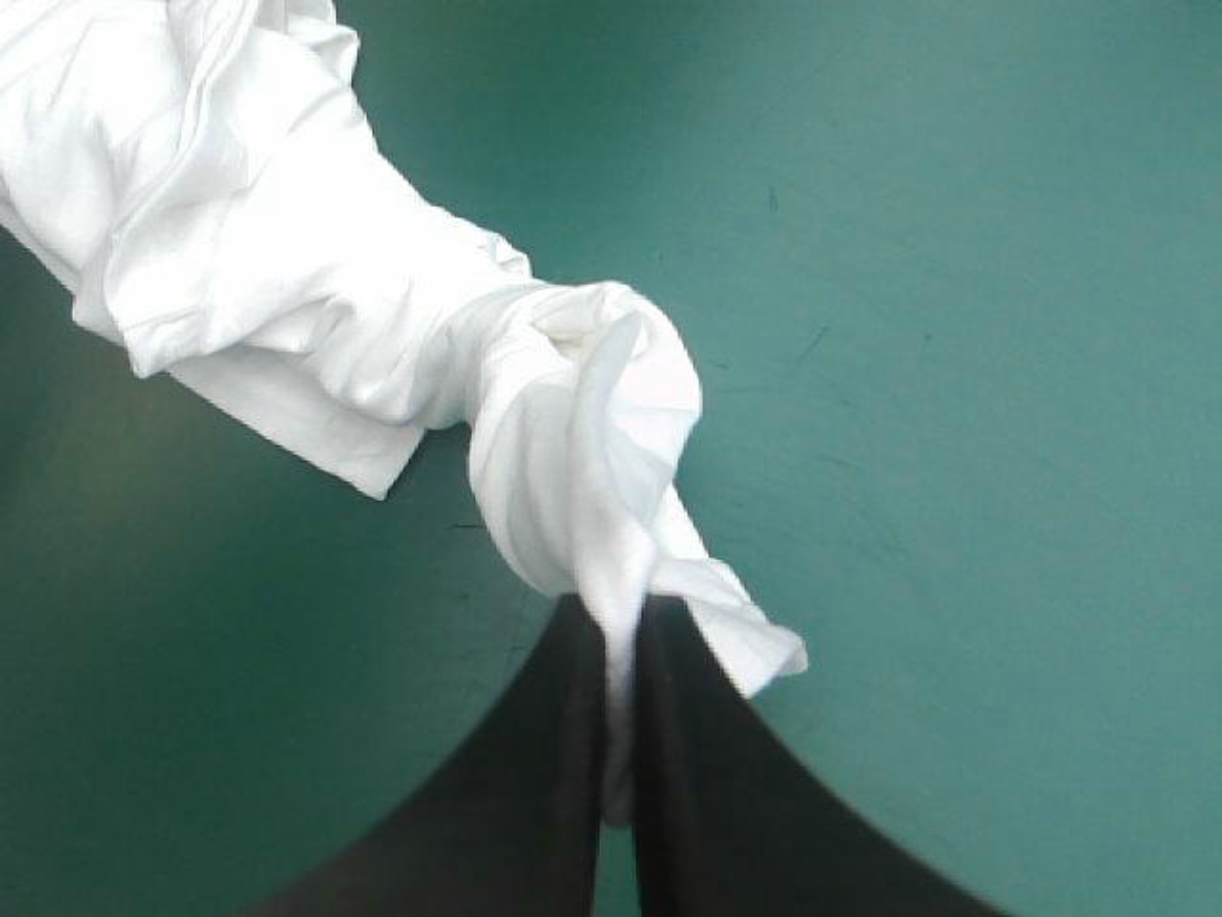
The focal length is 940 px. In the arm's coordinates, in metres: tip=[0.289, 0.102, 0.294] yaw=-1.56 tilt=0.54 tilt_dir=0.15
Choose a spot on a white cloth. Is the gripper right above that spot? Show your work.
White cloth: at (197, 176)
Spot straight below the gripper: (659, 611)
Error right in the image ≈ -0.116 m
Error up in the image ≈ 0.109 m
Image right, in the arm's axes = (cos(yaw), sin(yaw)) = (cos(-1.56), sin(-1.56)) = (0.011, -1.000)
Image up, in the arm's axes = (-sin(yaw), cos(yaw)) = (1.000, 0.011)
Move = error right × image right + error up × image up = -0.116 × (0.011, -1.000) + 0.109 × (1.000, 0.011) = (0.108, 0.117) m
Target = tip + move = (0.289, 0.102) + (0.108, 0.117) = (0.397, 0.219) m
Distance to move = √(0.108² + 0.117²) = 0.159 m
Lined up (within 0.02 m)? 0.159 ≥ 0.02, so no
